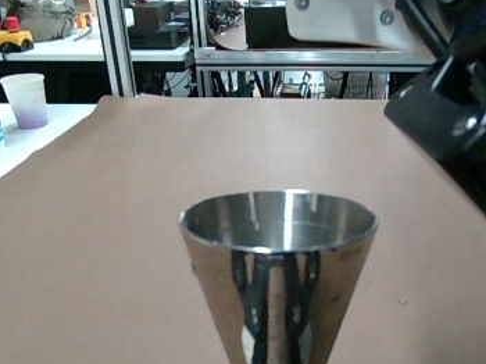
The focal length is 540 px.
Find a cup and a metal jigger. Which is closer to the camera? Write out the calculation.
Cup: pixel (24, 89), depth ≈ 97.5 cm
Metal jigger: pixel (277, 256), depth ≈ 10.9 cm
Comparison: 10.9 < 97.5
Closer to the camera: metal jigger
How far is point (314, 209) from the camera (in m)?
0.15
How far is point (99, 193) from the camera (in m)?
0.71
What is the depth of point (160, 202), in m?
0.69
